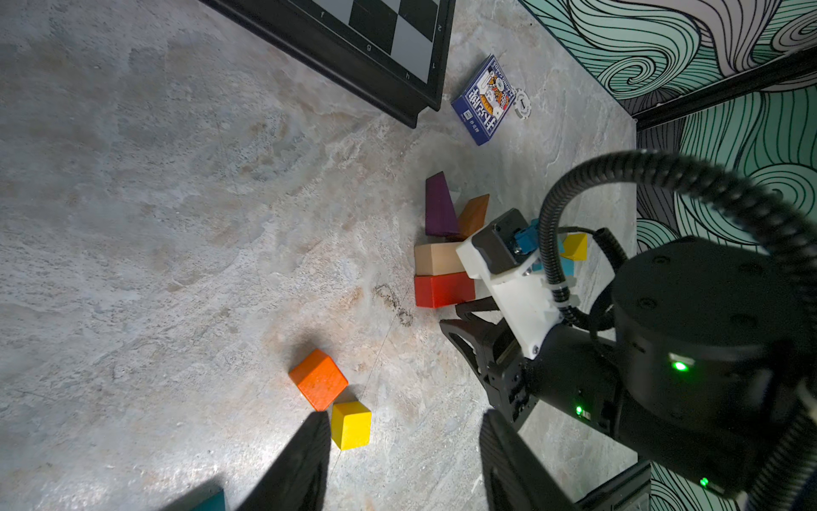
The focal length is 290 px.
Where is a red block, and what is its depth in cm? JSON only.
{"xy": [438, 290], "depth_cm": 28.7}
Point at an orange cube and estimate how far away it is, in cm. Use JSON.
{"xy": [316, 375], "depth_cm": 21.0}
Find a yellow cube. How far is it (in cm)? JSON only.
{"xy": [350, 414], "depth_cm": 23.0}
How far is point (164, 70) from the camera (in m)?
0.192
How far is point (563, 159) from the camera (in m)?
0.473
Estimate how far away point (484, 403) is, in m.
0.348
